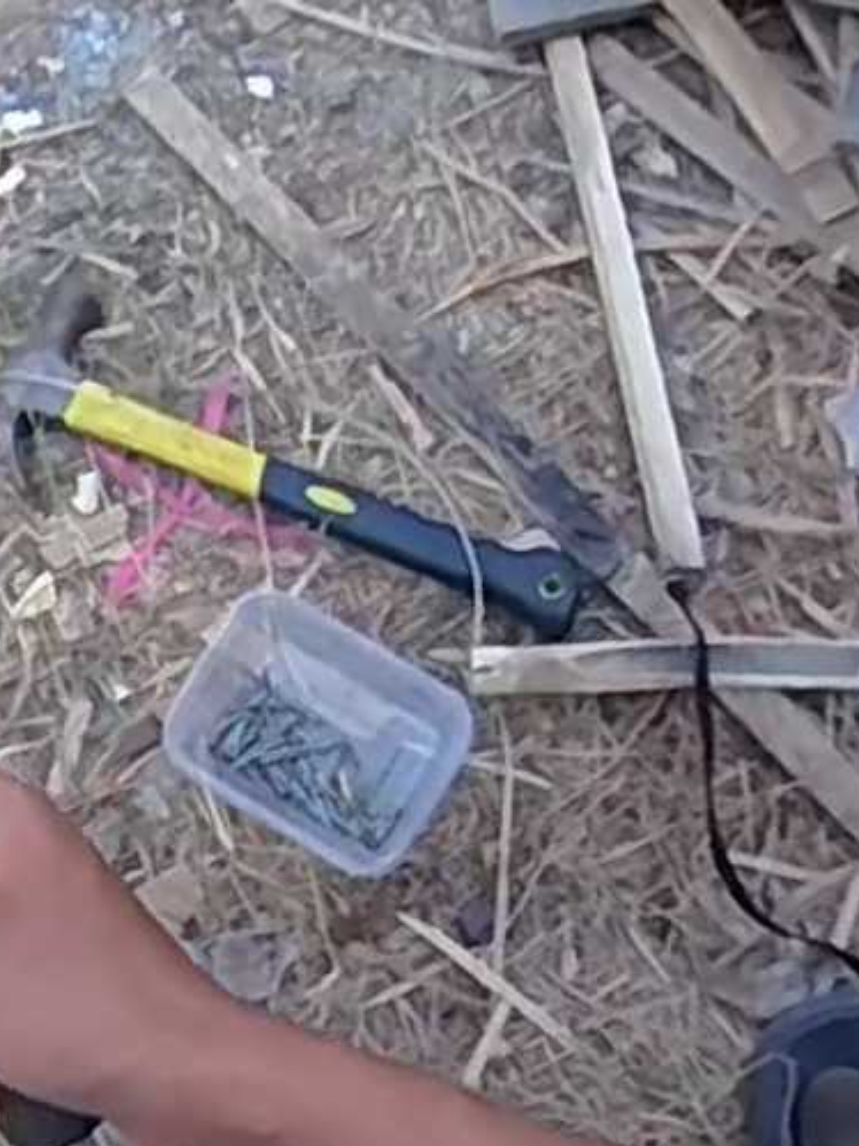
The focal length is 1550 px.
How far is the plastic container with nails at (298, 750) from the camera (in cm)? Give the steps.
Opposite edges: (197, 658), (440, 806)
True size ≈ 11.5 cm
Apparent size = √((440 − 197)² + (806 − 658)²) = 285 px
Distance = focal length × true size ÷ apparent size = 1550 × 11.5 ÷ 285 = 62.5 cm
